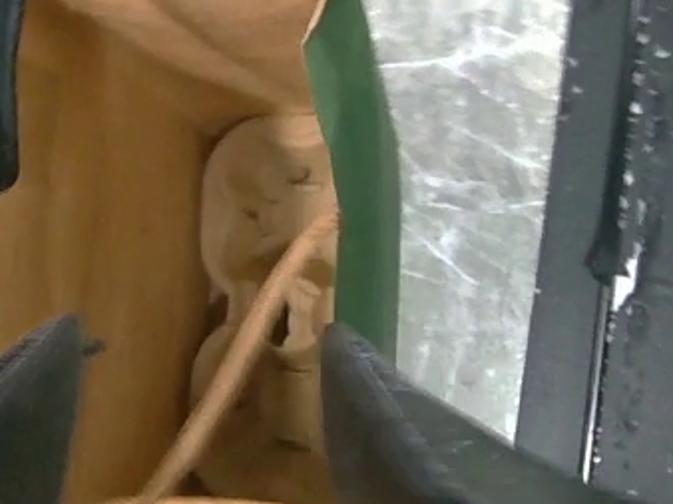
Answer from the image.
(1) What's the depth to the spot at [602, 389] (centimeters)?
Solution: Roughly 44.0 centimeters.
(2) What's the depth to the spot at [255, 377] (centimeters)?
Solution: Roughly 44.9 centimeters.
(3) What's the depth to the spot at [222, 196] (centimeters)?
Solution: Roughly 44.4 centimeters.
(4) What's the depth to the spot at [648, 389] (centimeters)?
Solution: Roughly 43.5 centimeters.
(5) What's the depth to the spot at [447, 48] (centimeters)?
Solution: Roughly 46.1 centimeters.
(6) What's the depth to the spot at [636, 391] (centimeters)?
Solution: Roughly 43.6 centimeters.
